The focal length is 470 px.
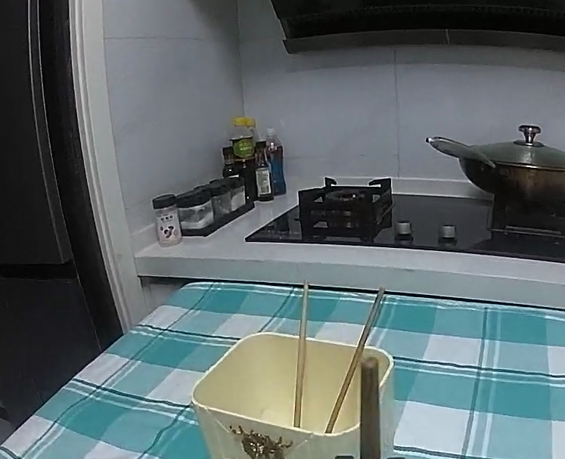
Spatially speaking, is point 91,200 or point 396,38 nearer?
point 91,200

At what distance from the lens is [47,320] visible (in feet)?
3.89

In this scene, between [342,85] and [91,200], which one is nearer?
[91,200]

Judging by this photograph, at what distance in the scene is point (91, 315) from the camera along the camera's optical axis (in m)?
1.07

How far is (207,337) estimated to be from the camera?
73.8cm

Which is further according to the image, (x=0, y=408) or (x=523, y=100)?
(x=0, y=408)

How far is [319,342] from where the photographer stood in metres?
0.44

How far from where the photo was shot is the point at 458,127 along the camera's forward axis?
1207 mm

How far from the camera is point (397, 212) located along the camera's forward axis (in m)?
1.08

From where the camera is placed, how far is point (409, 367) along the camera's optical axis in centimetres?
58.3

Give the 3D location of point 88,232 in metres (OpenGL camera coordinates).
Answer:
(-0.431, 0.014, -0.978)

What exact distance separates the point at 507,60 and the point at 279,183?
2.441 feet

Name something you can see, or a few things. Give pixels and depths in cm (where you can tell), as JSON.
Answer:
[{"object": "cream utensil box", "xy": [283, 420]}, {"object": "lidded wok", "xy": [526, 168], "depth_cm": 79.0}]

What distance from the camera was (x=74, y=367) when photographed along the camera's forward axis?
3.937 feet

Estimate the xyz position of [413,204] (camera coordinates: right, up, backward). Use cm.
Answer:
(32.7, 7.0, -115.4)

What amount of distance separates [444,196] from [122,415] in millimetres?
988

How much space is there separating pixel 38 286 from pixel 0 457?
727 millimetres

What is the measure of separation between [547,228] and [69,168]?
3.344 feet
